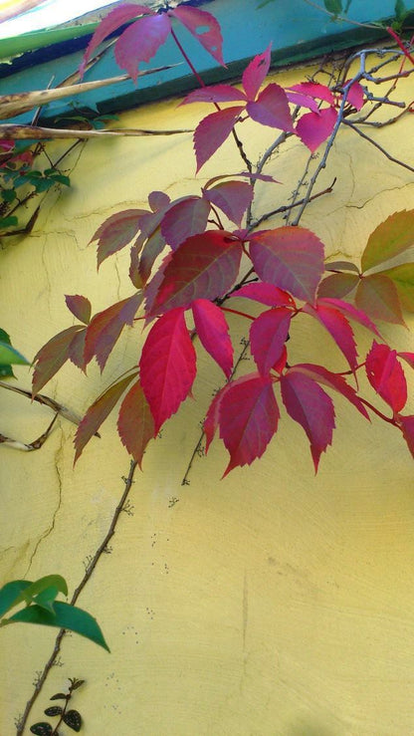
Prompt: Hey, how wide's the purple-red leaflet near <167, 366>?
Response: 4.2 centimeters.

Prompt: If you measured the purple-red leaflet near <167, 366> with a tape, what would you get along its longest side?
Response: 9.5 centimeters.

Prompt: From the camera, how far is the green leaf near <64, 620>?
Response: 63.3 centimeters.

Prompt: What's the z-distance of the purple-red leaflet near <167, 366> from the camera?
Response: 71.8 centimeters.

